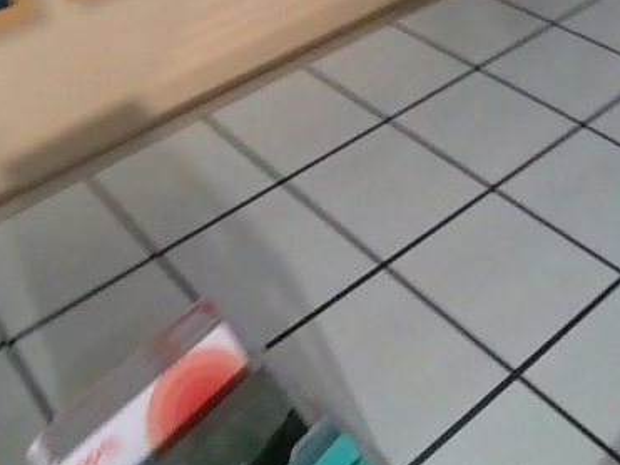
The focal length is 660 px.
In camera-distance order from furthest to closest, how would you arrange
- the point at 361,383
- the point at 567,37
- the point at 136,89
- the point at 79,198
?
the point at 567,37 → the point at 136,89 → the point at 79,198 → the point at 361,383

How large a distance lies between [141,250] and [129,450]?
18.1 centimetres

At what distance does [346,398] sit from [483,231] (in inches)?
5.70

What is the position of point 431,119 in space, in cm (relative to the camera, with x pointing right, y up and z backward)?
(9.1, 8.4, -49.2)

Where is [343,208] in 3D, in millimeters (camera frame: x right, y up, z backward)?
(22, 16, -435)

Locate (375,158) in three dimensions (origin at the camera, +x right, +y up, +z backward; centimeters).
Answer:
(4.6, 5.2, -46.7)

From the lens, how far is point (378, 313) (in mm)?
376

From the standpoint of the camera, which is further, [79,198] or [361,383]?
[79,198]

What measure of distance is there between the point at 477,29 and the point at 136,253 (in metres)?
0.354

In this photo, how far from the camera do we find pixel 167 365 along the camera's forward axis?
26.8cm

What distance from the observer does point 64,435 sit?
251 millimetres

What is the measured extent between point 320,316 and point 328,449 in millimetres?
116

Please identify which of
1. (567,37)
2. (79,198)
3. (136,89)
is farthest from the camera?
(567,37)

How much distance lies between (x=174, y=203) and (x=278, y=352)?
14.0 centimetres

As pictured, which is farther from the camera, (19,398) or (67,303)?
(67,303)

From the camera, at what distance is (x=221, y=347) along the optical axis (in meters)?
0.280

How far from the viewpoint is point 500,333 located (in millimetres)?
362

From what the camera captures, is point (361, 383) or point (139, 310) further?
point (139, 310)

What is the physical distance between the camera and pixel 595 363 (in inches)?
13.62

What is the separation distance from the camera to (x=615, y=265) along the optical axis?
0.390 metres

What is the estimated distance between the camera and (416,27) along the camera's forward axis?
0.581m

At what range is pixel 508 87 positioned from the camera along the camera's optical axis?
1.688ft

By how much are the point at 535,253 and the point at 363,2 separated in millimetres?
319
